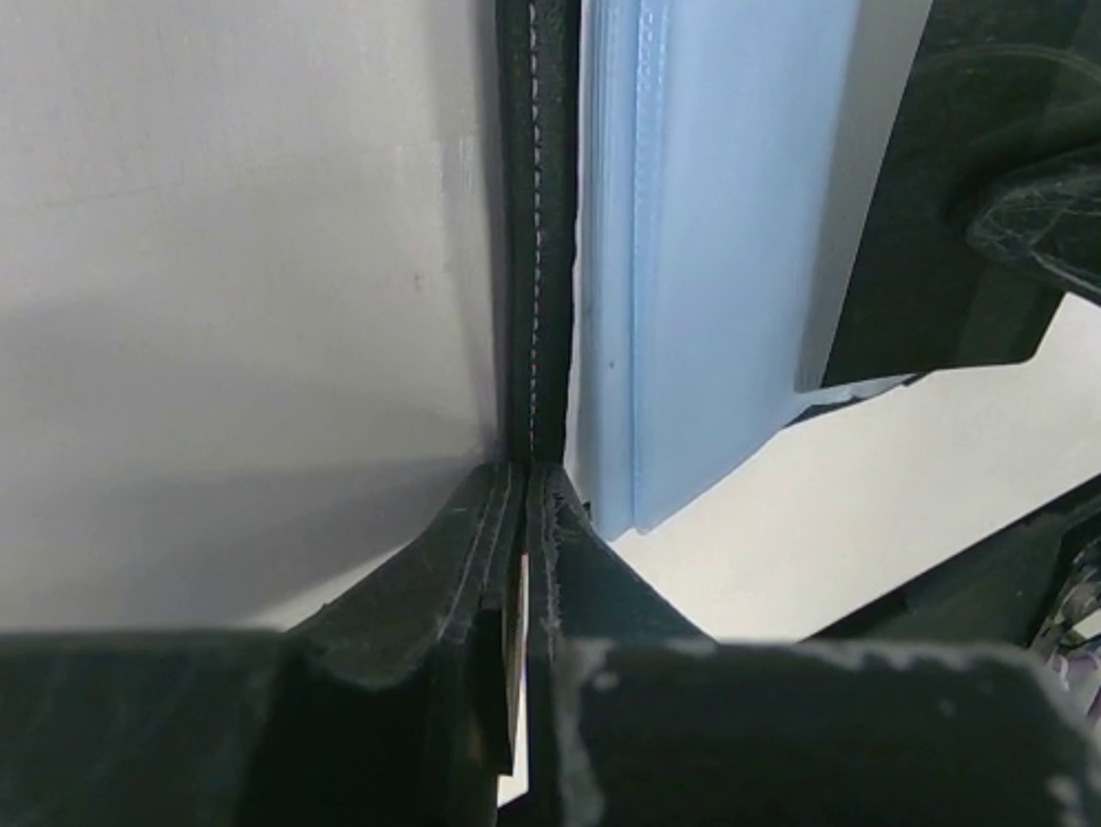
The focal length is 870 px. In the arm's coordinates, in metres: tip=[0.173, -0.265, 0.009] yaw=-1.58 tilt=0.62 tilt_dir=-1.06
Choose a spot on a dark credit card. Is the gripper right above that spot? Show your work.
Dark credit card: pixel (1009, 151)
Going straight down, the gripper lands at: (523, 465)
Error right in the picture ≈ 0.089 m
Error up in the picture ≈ 0.046 m
Picture right, in the arm's axes = (cos(yaw), sin(yaw)) = (cos(-1.58), sin(-1.58)) = (-0.009, -1.000)
Picture up, in the arm's axes = (-sin(yaw), cos(yaw)) = (1.000, -0.009)
Move = error right × picture right + error up × picture up = 0.089 × (-0.009, -1.000) + 0.046 × (1.000, -0.009) = (0.045, -0.089) m
Target = tip + move = (0.173, -0.265) + (0.045, -0.089) = (0.218, -0.354) m
Length of the move = √(0.045² + (-0.089)²) = 0.100 m
Lined up (within 0.02 m)? 0.100 ≥ 0.02, so no
